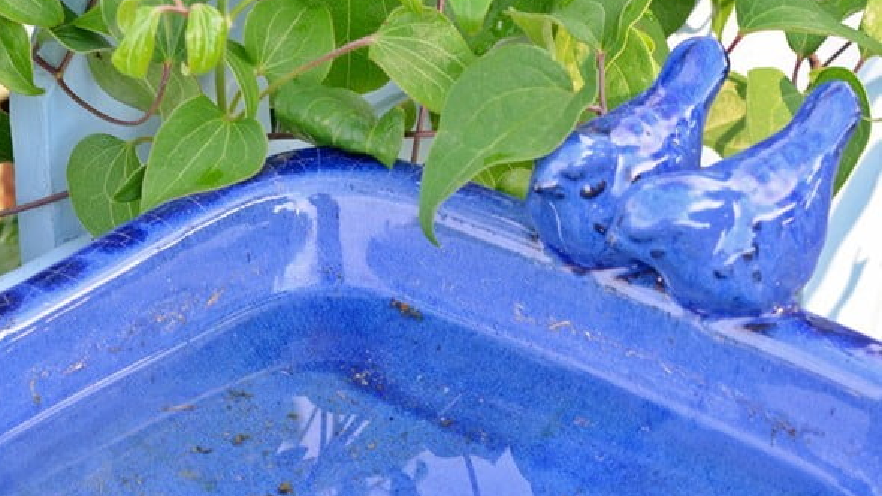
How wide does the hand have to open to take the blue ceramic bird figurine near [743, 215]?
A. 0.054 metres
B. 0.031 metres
A.
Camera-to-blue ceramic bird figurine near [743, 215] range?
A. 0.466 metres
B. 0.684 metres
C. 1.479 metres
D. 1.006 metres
D.
